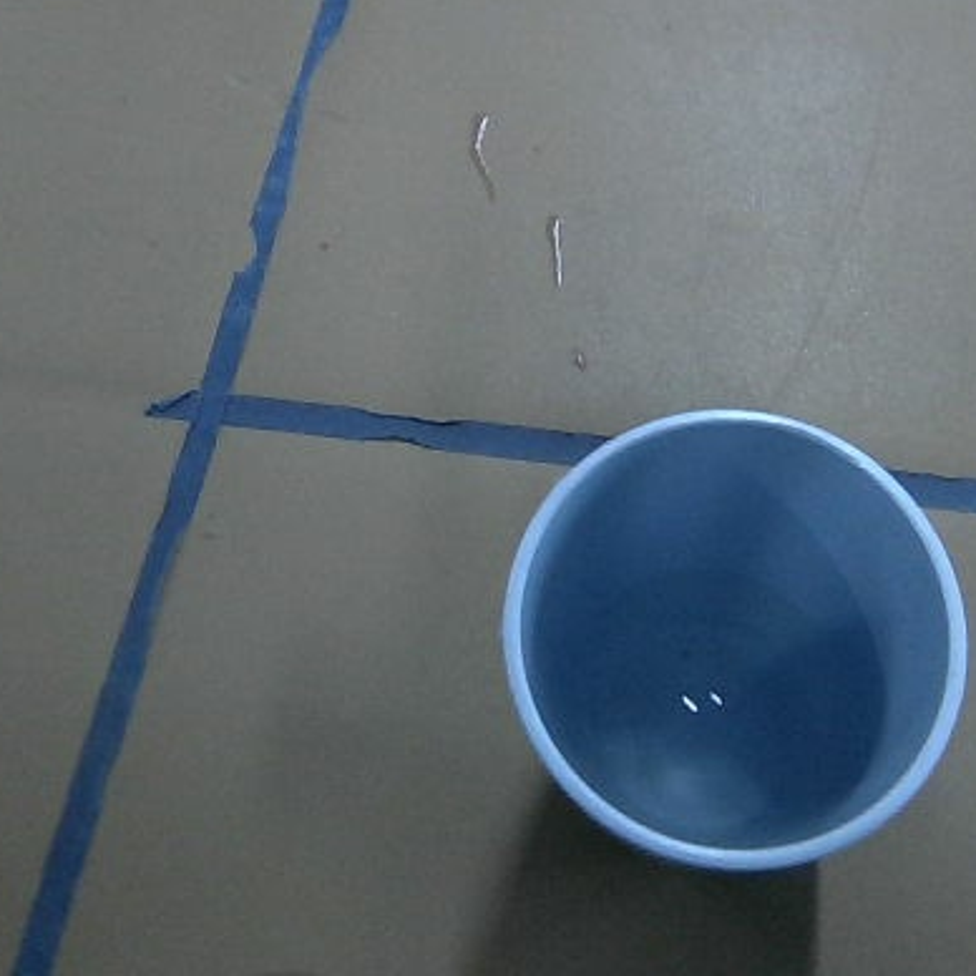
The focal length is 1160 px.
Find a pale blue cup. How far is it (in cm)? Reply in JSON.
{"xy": [735, 630], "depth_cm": 28.7}
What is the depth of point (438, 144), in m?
0.37
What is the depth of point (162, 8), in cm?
40.4
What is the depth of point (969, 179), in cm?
35.8
